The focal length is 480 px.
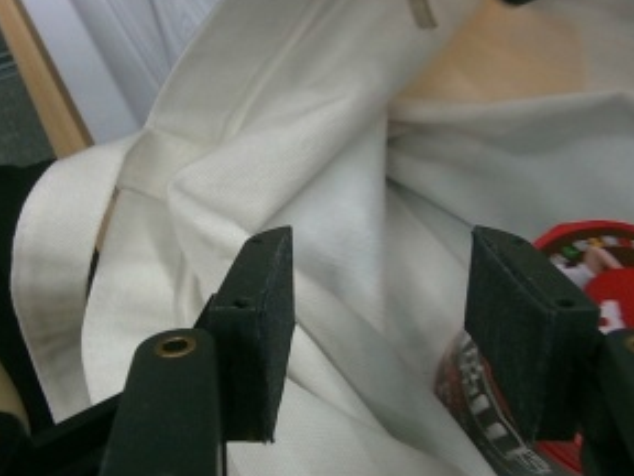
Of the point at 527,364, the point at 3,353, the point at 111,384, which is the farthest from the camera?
the point at 3,353

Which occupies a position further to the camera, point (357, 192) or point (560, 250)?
point (357, 192)

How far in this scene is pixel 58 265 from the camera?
0.178 m

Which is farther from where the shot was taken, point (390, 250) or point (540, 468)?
point (390, 250)

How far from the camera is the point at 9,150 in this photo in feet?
3.436

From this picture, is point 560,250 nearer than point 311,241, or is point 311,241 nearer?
point 560,250

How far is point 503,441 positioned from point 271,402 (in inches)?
3.01

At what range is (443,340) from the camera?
182 millimetres

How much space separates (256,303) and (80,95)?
22.1 cm

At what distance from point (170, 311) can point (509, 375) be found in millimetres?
127

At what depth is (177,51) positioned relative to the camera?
0.854 feet

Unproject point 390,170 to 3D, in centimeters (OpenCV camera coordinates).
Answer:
(3.3, -3.0, 21.2)

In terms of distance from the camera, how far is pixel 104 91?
247 millimetres

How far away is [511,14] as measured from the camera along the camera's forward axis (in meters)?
0.224

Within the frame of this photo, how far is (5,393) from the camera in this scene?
234 mm

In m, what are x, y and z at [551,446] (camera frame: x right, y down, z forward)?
(0.044, 0.039, 0.087)

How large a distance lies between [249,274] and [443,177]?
141mm

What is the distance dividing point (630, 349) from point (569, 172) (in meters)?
0.140

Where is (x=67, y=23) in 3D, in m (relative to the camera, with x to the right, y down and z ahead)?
(-0.140, -0.121, 0.274)

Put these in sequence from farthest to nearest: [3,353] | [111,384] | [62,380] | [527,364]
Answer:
[3,353] → [62,380] → [111,384] → [527,364]

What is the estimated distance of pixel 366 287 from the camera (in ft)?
0.551

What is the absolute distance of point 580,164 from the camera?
18.4 centimetres
